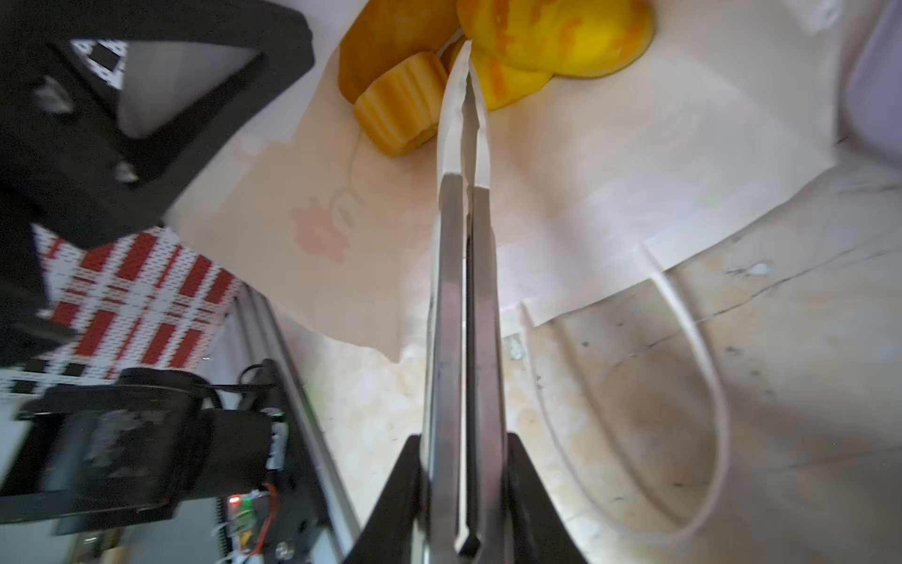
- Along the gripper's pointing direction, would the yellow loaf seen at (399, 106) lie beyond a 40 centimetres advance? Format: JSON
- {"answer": false}
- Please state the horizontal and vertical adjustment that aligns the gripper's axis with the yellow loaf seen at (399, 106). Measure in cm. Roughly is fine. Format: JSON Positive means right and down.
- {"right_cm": -4, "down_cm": -9}
